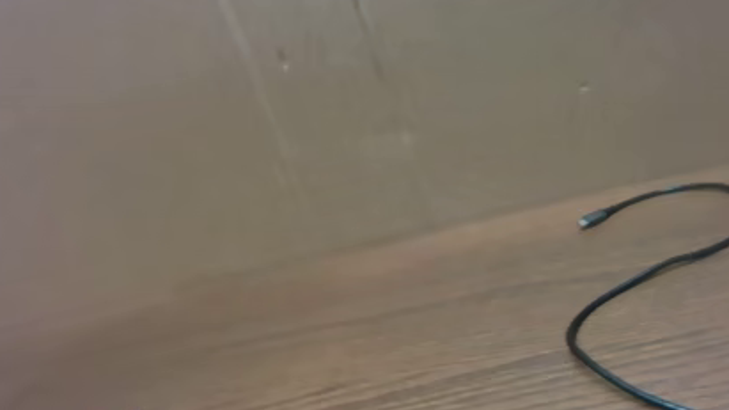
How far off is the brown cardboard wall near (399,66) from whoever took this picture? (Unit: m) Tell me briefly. The camera is 0.599 m from the brown cardboard wall near (399,66).
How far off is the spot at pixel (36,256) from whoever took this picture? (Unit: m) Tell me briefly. The camera is 0.849 m from the spot at pixel (36,256).
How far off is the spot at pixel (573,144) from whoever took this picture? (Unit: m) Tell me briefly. The camera is 0.577 m from the spot at pixel (573,144).
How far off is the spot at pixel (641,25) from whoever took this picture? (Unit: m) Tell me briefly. The camera is 0.518 m from the spot at pixel (641,25).
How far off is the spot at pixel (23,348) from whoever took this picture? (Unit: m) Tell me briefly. The camera is 0.801 m from the spot at pixel (23,348).
